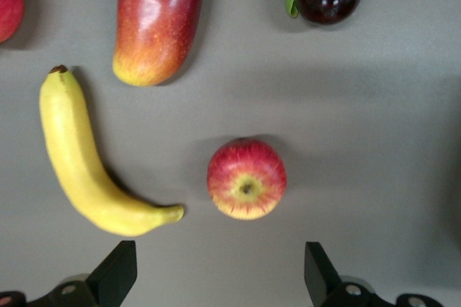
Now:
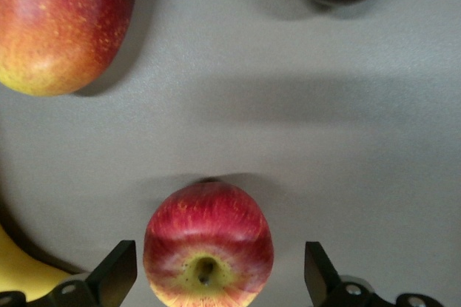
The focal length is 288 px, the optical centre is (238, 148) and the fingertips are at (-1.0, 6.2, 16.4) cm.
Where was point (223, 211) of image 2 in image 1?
[256, 151]
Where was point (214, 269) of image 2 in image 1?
[251, 186]
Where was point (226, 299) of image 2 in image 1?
[259, 203]
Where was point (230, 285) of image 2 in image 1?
[261, 195]
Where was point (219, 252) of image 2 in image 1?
[255, 174]
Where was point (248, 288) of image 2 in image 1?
[272, 196]
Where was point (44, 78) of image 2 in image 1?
[149, 75]
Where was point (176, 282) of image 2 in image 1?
[230, 194]
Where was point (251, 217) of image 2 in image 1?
[273, 155]
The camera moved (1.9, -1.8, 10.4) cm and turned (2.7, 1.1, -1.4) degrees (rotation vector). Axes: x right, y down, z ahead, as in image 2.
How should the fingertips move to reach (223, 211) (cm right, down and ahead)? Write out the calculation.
Same point in image 1: (256, 151)
Lens distortion: small
With the camera's turn undone = (256, 151) rotated by (-2.7, -1.1, 1.4) degrees = (250, 165)
Shift in y = 165 - 211 = -46 px
Pixels from centre = 165 - 148 = 17 px
Depth = (focal length * move down - pixels from centre * move ahead) / shift = (288 * (-1.8) - 17 * 10.4) / (-46) = (-518.4 - 176.8) / (-46) = -695.2 / (-46) = 15.1 cm
Right of the camera = (x - centre x) * depth / focal length = (223 - 238) * 15.1 / 288 = -0.8 cm
Down from the camera = (y - centre y) * depth / focal length = (211 - 148) * 15.1 / 288 = 3.3 cm
From the fingertips = (right, down, depth) - fingertips = (-0.8, 3.3, 15.1) - (-1.0, 6.2, 16.4) = (0.2, -2.9, -1.3) cm
Would the fingertips close on that exact spot? no
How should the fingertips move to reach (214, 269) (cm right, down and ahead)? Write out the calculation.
Same point in image 1: (251, 186)
Lens distortion: small
With the camera's turn undone = (251, 186) rotated by (-2.7, -1.1, 1.4) degrees = (244, 200)
Shift in y = 200 - 269 = -69 px
Pixels from centre = 200 - 148 = 52 px
Depth = (focal length * move down - pixels from centre * move ahead) / shift = (288 * (-1.8) - 52 * 10.4) / (-69) = (-518.4 - 540.8) / (-69) = -1059.2 / (-69) = 15.4 cm
Right of the camera = (x - centre x) * depth / focal length = (214 - 238) * 15.4 / 288 = -1.3 cm
Down from the camera = (y - centre y) * depth / focal length = (269 - 148) * 15.4 / 288 = 6.5 cm
From the fingertips = (right, down, depth) - fingertips = (-1.3, 6.5, 15.4) - (-1.0, 6.2, 16.4) = (-0.3, 0.3, -1.0) cm
Would the fingertips close on that exact spot? yes
